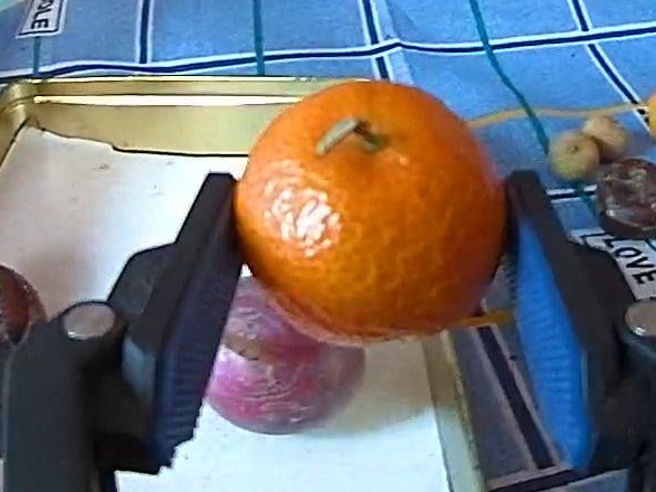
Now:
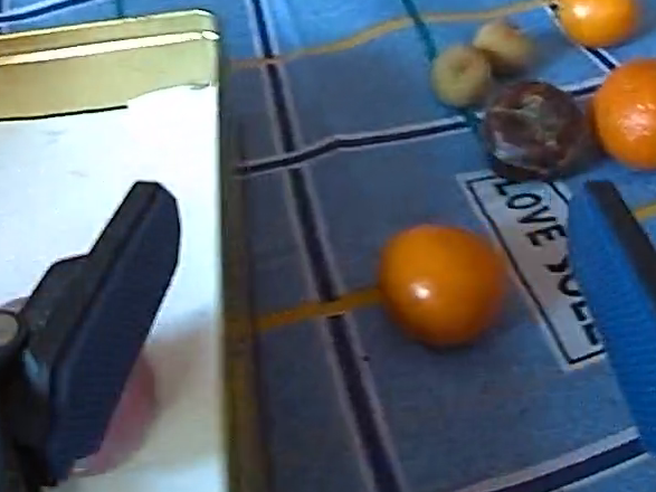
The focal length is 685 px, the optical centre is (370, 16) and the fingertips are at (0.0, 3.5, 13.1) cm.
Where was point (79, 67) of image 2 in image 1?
[237, 116]
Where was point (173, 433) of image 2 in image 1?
[354, 405]
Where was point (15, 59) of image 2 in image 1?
[178, 100]
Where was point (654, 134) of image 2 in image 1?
out of view
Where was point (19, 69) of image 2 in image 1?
[181, 110]
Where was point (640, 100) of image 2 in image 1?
out of view
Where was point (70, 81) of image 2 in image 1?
[229, 127]
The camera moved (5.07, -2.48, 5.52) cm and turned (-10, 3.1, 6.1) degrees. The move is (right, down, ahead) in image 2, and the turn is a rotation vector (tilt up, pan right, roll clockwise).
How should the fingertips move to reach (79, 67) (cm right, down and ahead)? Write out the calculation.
Same point in image 1: (237, 116)
Lens distortion: too large to triangulate
Depth by eye ≈ 28.7 cm
Right of the camera ≈ -13.0 cm
Down from the camera ≈ 2.3 cm
From the fingertips = (right, down, depth) - fingertips = (-13.0, 2.3, 28.7) - (0.0, 3.5, 13.1) = (-13.0, -1.2, 15.6) cm
Between the fingers? no
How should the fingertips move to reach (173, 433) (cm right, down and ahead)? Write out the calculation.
Same point in image 1: (354, 405)
Lens distortion: too large to triangulate
Depth by eye ≈ 15.8 cm
Right of the camera ≈ -5.4 cm
Down from the camera ≈ 11.5 cm
From the fingertips = (right, down, depth) - fingertips = (-5.4, 11.5, 15.8) - (0.0, 3.5, 13.1) = (-5.4, 8.0, 2.7) cm
Between the fingers? no
